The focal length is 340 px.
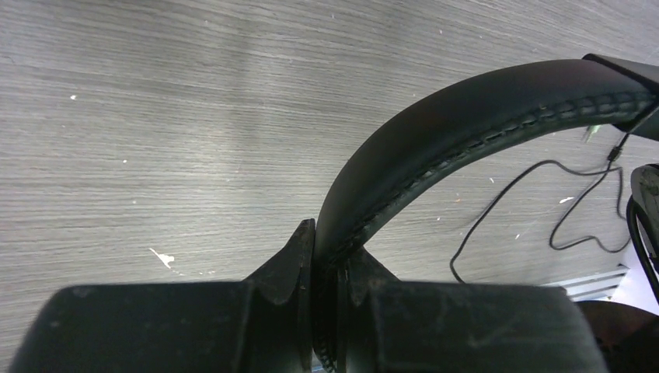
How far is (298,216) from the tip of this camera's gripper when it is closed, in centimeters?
14.5

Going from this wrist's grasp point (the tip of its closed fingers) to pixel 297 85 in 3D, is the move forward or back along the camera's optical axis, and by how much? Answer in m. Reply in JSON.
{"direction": "forward", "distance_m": 0.093}

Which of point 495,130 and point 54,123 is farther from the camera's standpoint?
point 54,123

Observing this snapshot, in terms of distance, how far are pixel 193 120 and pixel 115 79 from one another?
0.159ft

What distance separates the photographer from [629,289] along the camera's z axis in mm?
666

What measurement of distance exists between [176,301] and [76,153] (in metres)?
0.225

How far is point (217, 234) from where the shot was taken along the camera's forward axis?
26.8cm

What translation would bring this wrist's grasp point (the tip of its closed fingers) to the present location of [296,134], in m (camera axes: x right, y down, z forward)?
(-0.023, -0.059, 0.109)

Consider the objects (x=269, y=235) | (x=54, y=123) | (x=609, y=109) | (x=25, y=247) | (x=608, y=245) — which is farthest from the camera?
(x=608, y=245)

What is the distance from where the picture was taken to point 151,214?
24.0 cm

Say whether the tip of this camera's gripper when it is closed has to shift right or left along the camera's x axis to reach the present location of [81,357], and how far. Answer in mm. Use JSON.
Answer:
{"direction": "left", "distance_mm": 20}

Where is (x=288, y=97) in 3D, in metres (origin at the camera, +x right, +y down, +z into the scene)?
(-0.029, -0.066, 0.244)

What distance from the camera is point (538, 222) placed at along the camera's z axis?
454mm

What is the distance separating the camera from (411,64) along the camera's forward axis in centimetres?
27.3

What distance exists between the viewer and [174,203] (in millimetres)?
243

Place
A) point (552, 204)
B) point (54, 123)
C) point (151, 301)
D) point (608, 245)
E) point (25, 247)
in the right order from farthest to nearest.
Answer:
point (608, 245)
point (552, 204)
point (25, 247)
point (54, 123)
point (151, 301)

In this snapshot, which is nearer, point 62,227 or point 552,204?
point 62,227

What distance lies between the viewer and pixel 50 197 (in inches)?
8.24

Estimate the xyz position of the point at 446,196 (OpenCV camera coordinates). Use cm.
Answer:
(12.5, 0.8, 35.8)

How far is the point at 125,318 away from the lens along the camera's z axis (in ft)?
0.105

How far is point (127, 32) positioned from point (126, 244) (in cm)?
14.3

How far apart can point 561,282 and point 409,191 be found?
0.638 meters

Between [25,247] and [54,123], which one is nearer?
[54,123]

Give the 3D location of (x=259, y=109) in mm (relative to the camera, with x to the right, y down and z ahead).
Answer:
(-49, -57, 239)

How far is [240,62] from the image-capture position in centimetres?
22.1

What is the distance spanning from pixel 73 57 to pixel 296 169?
15.6 cm

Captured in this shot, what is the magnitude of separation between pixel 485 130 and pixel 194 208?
0.736 ft
